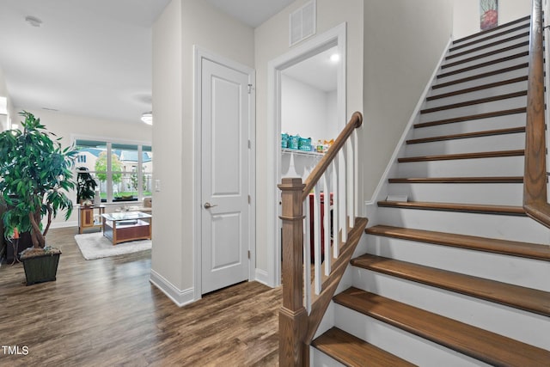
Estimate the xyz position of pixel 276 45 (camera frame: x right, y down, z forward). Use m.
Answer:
(0.01, -1.47, 2.80)

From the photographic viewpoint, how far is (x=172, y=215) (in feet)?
8.49

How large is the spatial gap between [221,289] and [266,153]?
1.50 metres

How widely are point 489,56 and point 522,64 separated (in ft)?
2.11

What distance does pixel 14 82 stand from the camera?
4.58m

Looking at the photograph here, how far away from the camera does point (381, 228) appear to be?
6.73 ft

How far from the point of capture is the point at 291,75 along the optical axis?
4.64 meters

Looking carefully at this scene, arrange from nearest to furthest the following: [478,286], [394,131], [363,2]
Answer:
1. [478,286]
2. [363,2]
3. [394,131]

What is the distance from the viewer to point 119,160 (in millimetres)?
7668

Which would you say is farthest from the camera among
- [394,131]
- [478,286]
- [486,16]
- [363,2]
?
[486,16]

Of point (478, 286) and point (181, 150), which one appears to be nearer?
point (478, 286)

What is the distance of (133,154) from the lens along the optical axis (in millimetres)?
7941

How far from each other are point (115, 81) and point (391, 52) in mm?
4518

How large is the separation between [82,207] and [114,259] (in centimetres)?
301

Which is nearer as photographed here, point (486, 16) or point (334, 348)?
point (334, 348)

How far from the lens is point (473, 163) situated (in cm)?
209

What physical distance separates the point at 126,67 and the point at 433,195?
449 cm

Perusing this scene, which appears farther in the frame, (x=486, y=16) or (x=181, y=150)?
(x=486, y=16)

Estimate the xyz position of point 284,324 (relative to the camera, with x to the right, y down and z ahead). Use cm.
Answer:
(6, 80, 149)

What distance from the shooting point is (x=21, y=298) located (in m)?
2.55

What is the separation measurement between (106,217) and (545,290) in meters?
6.15

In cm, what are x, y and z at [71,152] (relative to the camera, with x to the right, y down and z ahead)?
(-236, -36, 306)

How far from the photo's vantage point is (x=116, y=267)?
136 inches
